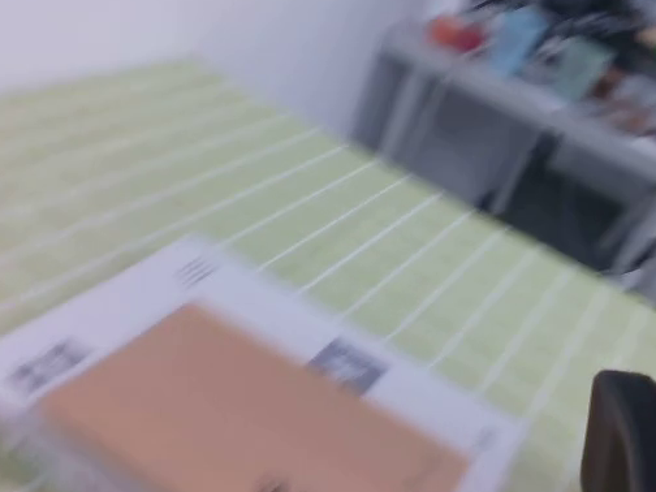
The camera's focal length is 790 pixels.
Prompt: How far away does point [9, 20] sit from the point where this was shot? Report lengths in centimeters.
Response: 72 centimeters.

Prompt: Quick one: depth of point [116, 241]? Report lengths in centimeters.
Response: 61 centimeters.

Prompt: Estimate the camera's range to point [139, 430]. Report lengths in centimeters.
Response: 43 centimeters.

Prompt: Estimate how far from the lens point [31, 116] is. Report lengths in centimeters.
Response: 73 centimeters.

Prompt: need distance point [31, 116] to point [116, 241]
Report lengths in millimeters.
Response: 199 millimeters.

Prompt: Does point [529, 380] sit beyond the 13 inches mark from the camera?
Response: Yes.

